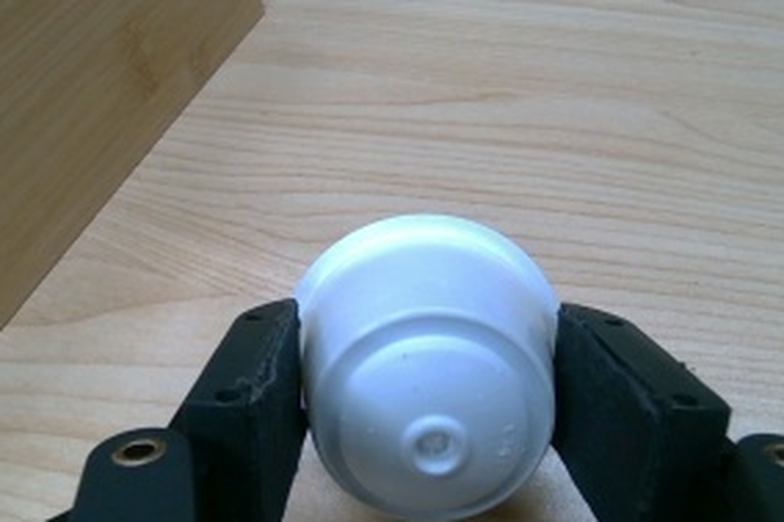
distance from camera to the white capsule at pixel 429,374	8.1 cm
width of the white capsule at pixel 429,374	3.6 cm
